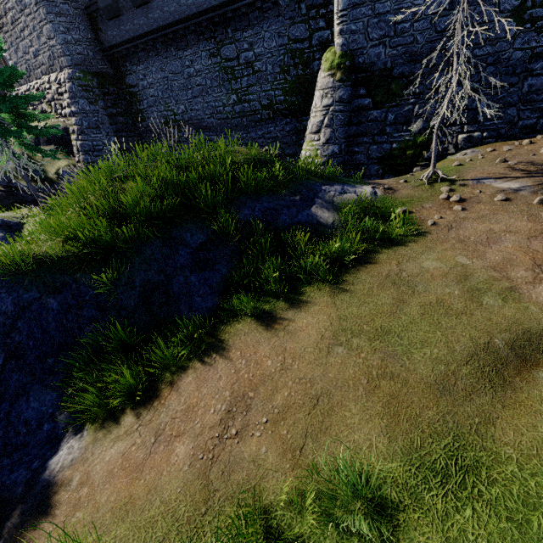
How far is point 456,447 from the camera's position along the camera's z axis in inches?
140

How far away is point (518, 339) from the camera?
4.58 meters

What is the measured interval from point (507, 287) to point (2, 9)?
36.1 metres

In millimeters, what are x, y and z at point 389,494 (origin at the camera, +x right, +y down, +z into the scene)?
(1461, 2749, 3352)

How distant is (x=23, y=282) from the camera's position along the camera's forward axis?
604 centimetres

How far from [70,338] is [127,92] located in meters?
25.2

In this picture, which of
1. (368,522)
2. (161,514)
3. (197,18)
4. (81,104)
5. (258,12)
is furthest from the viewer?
(81,104)

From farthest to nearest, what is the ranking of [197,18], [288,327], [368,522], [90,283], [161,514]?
[197,18]
[90,283]
[288,327]
[161,514]
[368,522]

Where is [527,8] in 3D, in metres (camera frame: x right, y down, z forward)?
(9.55, -9.83, 10.13)

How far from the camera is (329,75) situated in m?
12.8

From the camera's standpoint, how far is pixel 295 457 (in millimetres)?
4000

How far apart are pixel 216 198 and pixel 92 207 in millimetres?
3362

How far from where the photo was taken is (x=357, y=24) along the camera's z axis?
11688mm

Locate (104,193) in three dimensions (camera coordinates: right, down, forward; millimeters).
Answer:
(-4476, -2084, 7289)

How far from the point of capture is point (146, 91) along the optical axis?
2230 cm

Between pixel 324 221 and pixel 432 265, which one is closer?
pixel 432 265

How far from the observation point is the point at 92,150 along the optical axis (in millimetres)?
21234

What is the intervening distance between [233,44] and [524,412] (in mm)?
22422

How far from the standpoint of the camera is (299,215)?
823 cm

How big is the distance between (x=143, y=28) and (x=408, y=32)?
59.4 ft

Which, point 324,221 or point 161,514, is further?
point 324,221

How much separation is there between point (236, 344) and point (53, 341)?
13.5 ft

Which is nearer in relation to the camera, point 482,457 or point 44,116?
point 482,457
